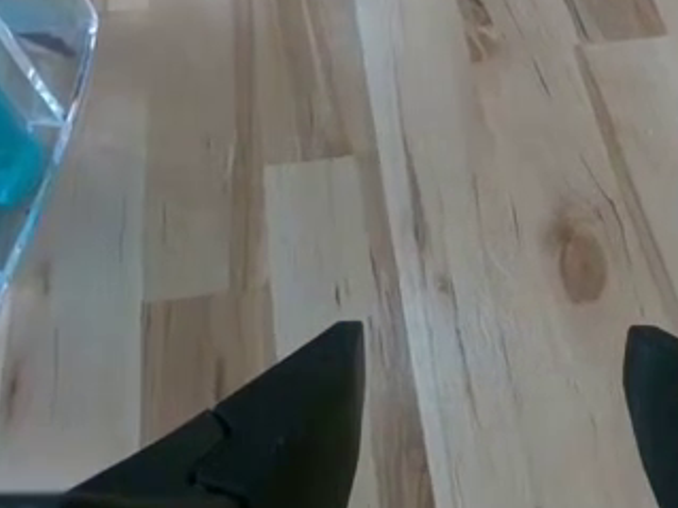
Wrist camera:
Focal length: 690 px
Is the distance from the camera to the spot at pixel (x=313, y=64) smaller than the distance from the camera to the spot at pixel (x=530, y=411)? No
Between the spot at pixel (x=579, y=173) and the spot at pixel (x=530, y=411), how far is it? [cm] About 9.5 cm apart.
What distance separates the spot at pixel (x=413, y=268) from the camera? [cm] 24.3 cm.
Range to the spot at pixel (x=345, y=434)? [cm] I'd estimate 8.9 cm.
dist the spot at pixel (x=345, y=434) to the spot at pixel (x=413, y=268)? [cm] I'd say 15.7 cm.
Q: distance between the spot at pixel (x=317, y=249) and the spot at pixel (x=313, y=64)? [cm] Approximately 8.6 cm.
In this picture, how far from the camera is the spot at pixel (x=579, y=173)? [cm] About 25.4 cm.
